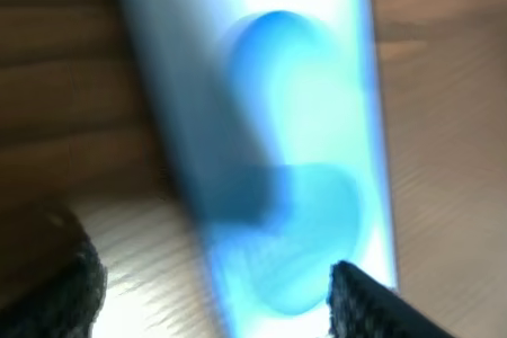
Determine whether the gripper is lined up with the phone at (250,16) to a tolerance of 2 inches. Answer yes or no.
no

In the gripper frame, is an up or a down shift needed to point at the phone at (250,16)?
up

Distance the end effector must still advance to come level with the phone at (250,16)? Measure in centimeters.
3.9 centimeters

